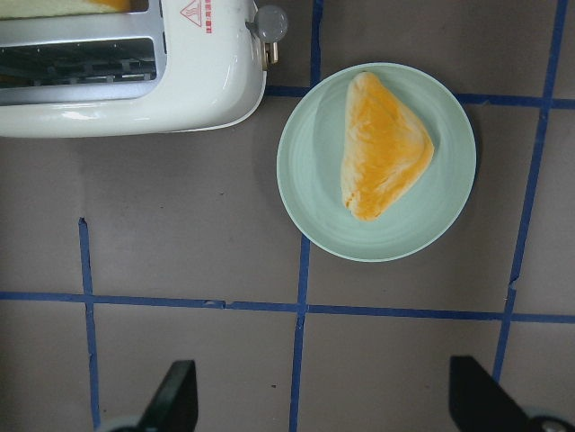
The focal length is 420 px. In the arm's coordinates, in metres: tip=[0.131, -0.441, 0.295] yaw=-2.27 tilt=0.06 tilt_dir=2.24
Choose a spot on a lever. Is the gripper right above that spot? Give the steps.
Lever: pixel (269, 23)
Spot straight below the gripper: (304, 225)
Error right in the picture ~ -0.023 m
Error up in the picture ~ 0.165 m
Picture right, in the arm's axes = (cos(yaw), sin(yaw)) = (cos(-2.27), sin(-2.27)) = (-0.644, -0.765)
Picture up, in the arm's axes = (-sin(yaw), cos(yaw)) = (0.765, -0.644)
Move = error right * picture right + error up * picture up = -0.023 * (-0.644, -0.765) + 0.165 * (0.765, -0.644) = (0.141, -0.089) m
New position = tip + move = (0.131, -0.441) + (0.141, -0.089) = (0.272, -0.530) m
Length of the move = sqrt(0.141**2 + (-0.089)**2) = 0.167 m
Lined up (within 0.02 m)? 0.167 >= 0.02, so no
